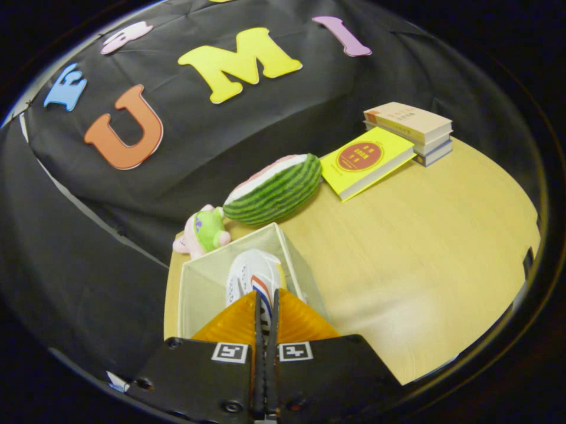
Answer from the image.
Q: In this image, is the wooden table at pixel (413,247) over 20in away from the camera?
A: No.
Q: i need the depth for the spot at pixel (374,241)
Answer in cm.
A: About 36.5cm from the camera.
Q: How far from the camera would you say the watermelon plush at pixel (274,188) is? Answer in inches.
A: I'd say 17.3in.
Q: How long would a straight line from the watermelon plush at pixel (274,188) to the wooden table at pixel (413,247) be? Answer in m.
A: ~0.343m
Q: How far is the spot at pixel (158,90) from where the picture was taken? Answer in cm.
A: That's 40.0cm.
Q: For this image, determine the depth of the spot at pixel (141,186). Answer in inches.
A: Somewhere near 23.2in.
